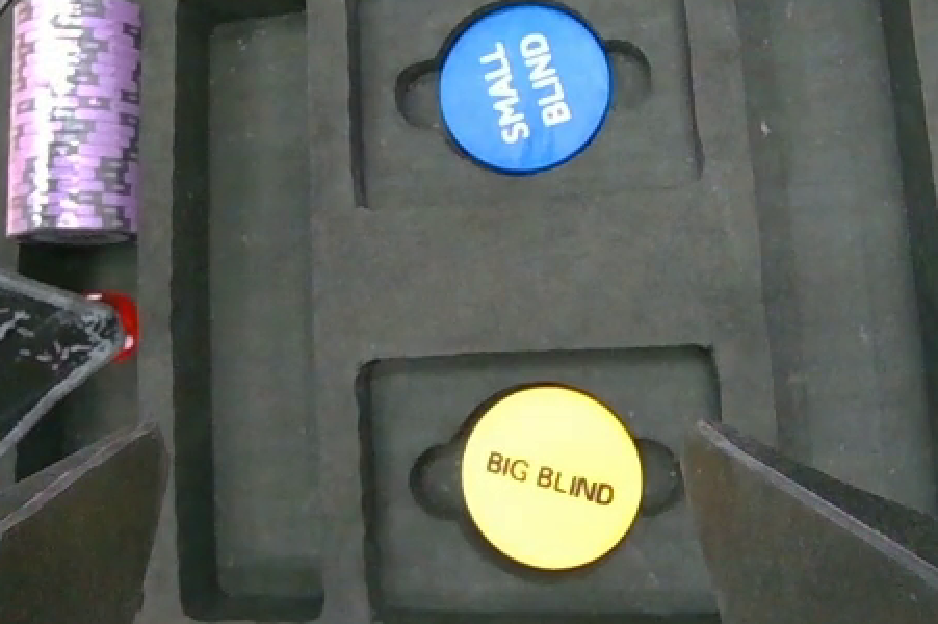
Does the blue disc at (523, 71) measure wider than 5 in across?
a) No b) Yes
a
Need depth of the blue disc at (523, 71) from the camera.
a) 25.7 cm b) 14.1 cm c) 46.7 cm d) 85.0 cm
a
